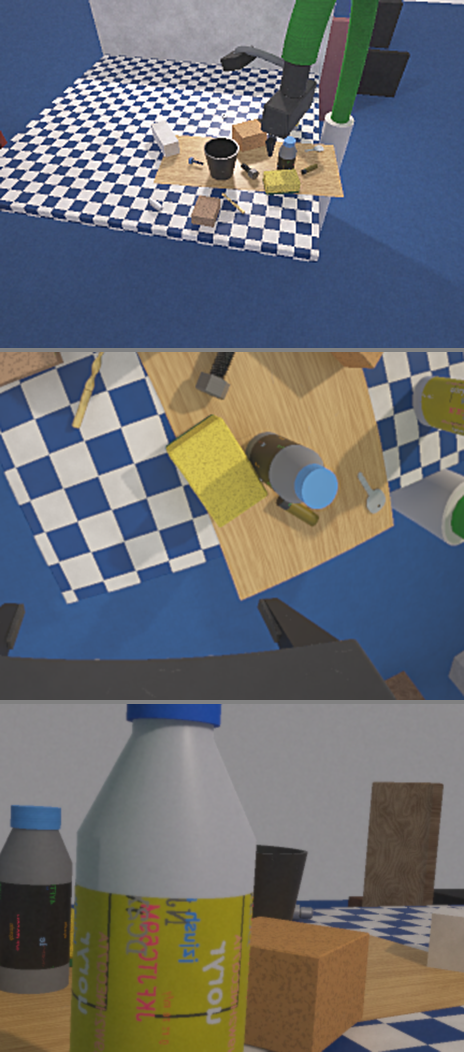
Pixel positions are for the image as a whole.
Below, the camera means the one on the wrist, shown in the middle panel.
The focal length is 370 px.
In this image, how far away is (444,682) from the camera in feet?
6.707

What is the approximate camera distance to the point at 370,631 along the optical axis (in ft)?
5.231

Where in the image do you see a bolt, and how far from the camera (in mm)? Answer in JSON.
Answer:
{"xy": [218, 371], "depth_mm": 304}

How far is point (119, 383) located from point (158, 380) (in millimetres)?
36

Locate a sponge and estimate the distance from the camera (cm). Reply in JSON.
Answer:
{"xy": [217, 469], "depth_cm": 32.2}

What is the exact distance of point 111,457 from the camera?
1.070ft

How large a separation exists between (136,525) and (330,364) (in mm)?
255

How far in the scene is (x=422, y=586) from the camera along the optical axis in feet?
5.194

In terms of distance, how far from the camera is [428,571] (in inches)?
61.41

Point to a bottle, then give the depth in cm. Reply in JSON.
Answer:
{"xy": [291, 471], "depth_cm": 27.8}

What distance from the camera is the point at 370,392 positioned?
14.67 inches

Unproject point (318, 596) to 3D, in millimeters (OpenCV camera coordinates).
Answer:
(343, 269, 1420)

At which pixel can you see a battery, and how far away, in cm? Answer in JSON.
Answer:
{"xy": [298, 512], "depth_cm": 38.3}

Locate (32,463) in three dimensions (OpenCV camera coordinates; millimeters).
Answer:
(-183, -59, 307)

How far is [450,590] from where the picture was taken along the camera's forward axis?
1.667 meters

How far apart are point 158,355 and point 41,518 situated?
19.3 cm

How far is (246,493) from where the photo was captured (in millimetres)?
338
